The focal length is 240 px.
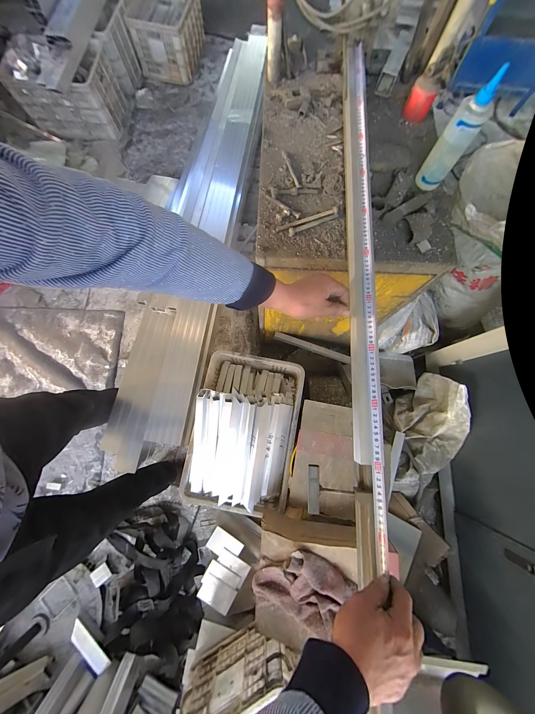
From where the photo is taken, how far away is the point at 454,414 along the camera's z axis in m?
0.844

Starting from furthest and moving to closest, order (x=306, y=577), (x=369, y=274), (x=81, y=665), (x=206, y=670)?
(x=81, y=665)
(x=206, y=670)
(x=306, y=577)
(x=369, y=274)

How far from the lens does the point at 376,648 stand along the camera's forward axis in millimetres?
263

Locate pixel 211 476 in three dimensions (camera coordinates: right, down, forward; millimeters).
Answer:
(-186, 394, 792)

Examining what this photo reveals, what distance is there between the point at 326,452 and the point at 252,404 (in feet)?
0.930

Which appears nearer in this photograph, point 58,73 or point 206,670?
point 206,670

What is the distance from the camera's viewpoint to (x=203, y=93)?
1.519m

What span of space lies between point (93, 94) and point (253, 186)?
91.8 cm

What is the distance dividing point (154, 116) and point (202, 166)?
642 millimetres

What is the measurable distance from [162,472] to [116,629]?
22.95 inches

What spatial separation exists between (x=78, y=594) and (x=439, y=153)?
1.803 meters

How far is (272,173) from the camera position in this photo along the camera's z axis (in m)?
0.590

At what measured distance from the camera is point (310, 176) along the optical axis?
1.912ft

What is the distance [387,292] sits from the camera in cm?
66.6

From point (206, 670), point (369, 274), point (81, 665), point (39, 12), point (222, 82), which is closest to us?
point (369, 274)

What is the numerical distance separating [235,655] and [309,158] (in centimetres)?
139.9

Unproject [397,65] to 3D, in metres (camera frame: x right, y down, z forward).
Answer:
(0.328, -0.737, 0.605)

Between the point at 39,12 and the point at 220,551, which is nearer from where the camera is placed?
the point at 220,551

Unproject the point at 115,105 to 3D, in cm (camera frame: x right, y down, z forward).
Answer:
(-86.5, -142.4, 135.5)

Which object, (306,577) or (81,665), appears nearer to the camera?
(306,577)

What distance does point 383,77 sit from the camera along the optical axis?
617 millimetres

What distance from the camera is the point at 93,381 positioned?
1.155 metres

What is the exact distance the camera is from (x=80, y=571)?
0.947 meters
